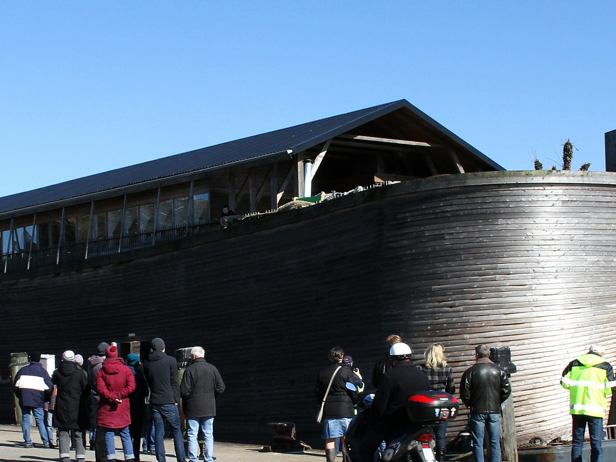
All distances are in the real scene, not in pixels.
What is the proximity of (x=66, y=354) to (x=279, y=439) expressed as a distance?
420 centimetres

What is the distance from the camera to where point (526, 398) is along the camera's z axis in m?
13.8

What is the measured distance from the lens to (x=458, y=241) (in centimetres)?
1426

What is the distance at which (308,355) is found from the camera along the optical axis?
640 inches

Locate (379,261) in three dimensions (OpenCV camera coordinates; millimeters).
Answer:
(1079, 454, 15024)

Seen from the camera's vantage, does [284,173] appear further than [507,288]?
Yes

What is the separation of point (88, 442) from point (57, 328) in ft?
20.9

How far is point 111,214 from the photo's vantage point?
79.8 ft

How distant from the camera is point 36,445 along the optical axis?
654 inches

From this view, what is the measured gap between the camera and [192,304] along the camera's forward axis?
1922 cm

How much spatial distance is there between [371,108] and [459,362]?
7.82 metres

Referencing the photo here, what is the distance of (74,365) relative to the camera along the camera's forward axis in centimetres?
1269

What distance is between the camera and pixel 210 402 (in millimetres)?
11975

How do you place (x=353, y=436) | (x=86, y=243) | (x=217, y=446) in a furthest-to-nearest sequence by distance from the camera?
1. (x=86, y=243)
2. (x=217, y=446)
3. (x=353, y=436)

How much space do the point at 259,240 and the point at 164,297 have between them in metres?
3.48

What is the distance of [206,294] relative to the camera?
1878cm

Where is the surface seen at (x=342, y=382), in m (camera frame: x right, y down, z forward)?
(0.39, 1.71, 11.33)

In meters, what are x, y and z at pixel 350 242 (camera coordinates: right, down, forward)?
(0.67, 0.17, 15.59)

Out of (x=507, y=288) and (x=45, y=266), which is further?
(x=45, y=266)

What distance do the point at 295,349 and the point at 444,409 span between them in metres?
7.68

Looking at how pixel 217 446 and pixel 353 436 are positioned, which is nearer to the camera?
pixel 353 436

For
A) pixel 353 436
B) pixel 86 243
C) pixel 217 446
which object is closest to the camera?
pixel 353 436

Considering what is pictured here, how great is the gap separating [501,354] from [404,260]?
234 centimetres
